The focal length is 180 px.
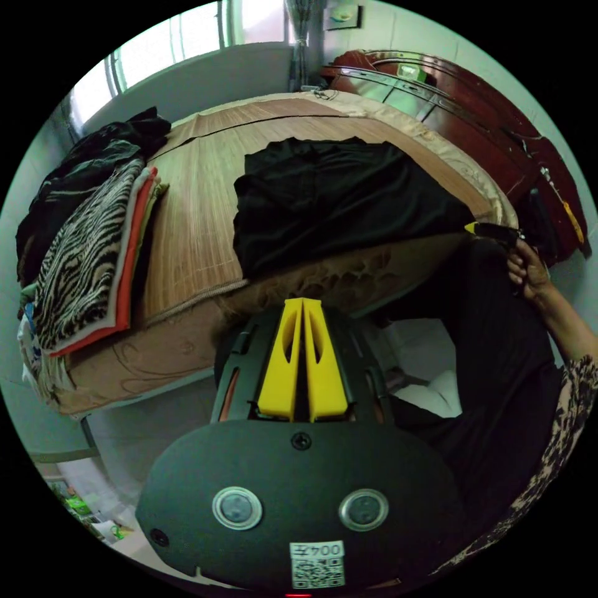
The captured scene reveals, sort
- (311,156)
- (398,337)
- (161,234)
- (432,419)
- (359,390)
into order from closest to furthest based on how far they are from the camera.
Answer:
(359,390)
(432,419)
(161,234)
(311,156)
(398,337)

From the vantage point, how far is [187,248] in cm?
24.5

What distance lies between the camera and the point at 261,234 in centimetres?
23.2

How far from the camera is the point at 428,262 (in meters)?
0.338

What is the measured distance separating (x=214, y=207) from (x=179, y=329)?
0.229 meters

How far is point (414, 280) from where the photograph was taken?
37.3 cm

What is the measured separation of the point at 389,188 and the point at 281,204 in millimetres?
243

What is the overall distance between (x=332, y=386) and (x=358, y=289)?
0.248m

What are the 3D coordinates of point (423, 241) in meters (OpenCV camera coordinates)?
(0.236, -0.121, 0.277)

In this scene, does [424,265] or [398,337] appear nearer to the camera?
[424,265]

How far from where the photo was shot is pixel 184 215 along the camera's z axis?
27.6 cm

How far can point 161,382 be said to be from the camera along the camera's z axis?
287 millimetres

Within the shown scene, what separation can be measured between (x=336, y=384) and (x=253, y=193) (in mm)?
303

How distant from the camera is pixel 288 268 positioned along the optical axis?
9.27 inches

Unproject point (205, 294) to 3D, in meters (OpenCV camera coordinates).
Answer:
(-0.128, -0.013, 0.214)

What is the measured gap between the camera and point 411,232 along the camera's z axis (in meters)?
0.257

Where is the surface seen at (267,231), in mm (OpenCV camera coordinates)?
(-48, -104, 235)

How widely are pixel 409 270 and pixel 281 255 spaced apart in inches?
10.65

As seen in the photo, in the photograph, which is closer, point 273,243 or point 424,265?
point 273,243

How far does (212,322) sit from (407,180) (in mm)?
516

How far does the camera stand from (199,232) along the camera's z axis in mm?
257

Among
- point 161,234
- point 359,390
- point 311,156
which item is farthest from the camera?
point 311,156
